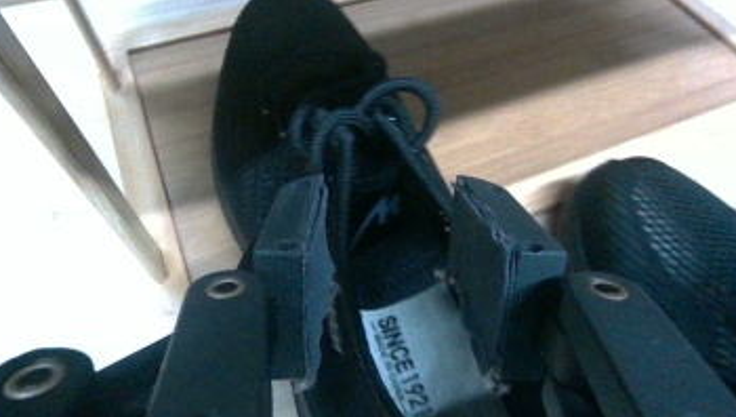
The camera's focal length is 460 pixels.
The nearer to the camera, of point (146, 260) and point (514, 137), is point (146, 260).
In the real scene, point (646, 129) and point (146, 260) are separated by 0.32 m, point to point.
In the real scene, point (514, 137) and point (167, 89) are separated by 0.23 m, point to point.
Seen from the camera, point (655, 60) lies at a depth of 0.35 m.
